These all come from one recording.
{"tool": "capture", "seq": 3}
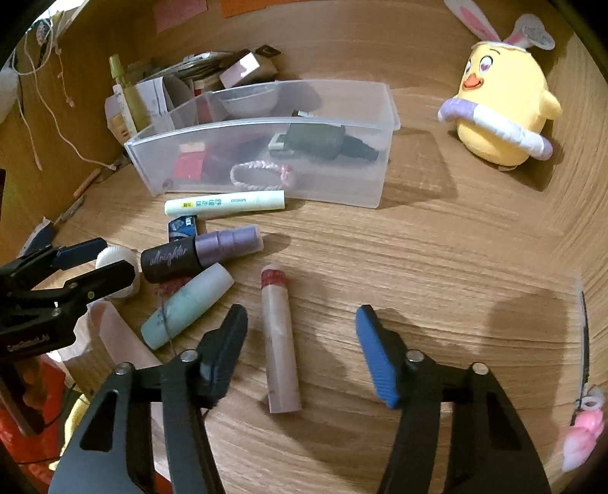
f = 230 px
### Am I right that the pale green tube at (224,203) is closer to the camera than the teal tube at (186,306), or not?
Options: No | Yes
No

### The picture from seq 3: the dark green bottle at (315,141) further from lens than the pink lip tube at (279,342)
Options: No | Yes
Yes

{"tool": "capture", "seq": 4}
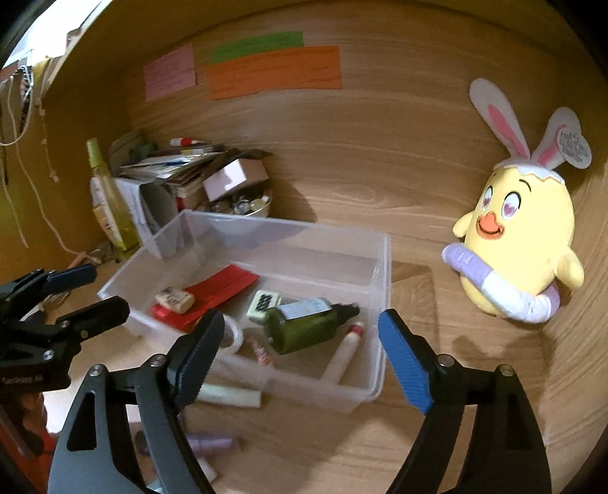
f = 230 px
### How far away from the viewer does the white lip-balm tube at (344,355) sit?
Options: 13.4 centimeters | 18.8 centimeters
18.8 centimeters

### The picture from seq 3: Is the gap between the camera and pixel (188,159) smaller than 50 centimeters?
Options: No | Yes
Yes

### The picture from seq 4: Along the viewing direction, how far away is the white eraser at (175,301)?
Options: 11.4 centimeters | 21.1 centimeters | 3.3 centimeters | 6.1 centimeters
21.1 centimeters

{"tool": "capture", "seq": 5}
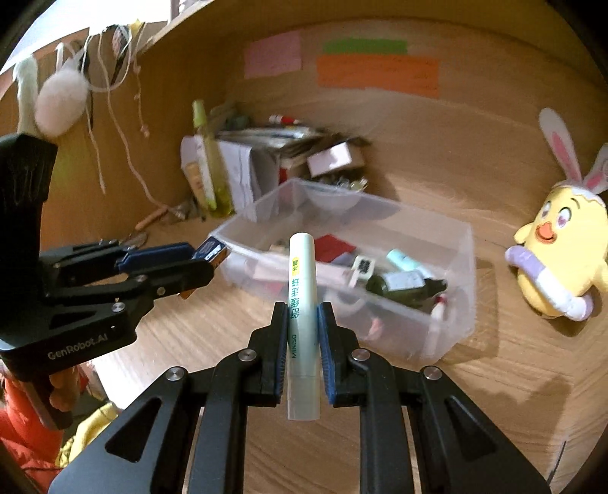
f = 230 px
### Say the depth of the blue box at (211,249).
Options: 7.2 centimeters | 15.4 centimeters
15.4 centimeters

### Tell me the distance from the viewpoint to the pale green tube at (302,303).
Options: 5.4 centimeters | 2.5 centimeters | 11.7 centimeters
11.7 centimeters

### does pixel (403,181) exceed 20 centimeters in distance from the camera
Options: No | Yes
Yes

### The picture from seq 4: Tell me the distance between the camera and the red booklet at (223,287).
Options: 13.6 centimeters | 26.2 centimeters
26.2 centimeters

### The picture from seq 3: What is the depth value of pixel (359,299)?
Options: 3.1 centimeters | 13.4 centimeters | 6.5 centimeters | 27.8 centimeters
13.4 centimeters

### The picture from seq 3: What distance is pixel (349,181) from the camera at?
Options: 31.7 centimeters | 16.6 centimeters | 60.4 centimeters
16.6 centimeters

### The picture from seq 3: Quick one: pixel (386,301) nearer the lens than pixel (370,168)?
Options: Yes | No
Yes

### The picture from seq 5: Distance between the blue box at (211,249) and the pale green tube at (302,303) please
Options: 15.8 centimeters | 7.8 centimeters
7.8 centimeters

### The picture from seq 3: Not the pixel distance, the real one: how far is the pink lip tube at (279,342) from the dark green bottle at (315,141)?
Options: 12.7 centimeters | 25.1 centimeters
12.7 centimeters

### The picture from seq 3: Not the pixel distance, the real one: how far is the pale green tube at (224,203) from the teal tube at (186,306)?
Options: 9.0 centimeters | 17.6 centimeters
9.0 centimeters

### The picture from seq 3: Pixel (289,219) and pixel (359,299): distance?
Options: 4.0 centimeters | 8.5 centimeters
8.5 centimeters

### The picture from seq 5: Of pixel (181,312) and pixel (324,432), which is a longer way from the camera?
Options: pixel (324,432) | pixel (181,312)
pixel (181,312)

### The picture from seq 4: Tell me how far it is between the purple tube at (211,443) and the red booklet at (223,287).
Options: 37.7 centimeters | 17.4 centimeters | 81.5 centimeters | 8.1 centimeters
17.4 centimeters

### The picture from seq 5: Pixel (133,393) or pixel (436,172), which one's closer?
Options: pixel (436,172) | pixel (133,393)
pixel (133,393)

